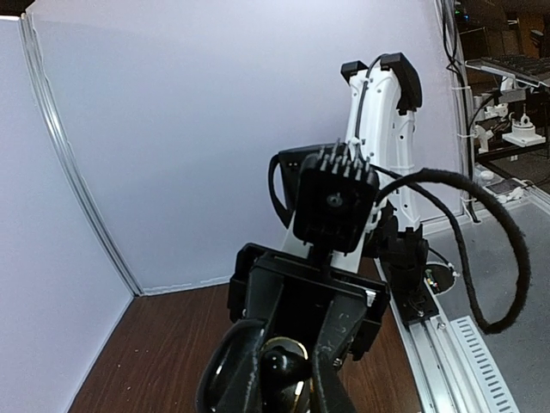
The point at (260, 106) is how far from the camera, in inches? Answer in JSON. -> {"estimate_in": 24.0}
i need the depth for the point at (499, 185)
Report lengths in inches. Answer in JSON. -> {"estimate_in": 29.0}
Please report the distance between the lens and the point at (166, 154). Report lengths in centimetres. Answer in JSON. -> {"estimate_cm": 66.8}
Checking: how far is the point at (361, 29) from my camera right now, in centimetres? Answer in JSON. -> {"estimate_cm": 51.8}
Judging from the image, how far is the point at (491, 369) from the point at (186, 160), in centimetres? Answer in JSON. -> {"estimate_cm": 74.5}
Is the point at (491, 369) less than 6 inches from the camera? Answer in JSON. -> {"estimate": false}
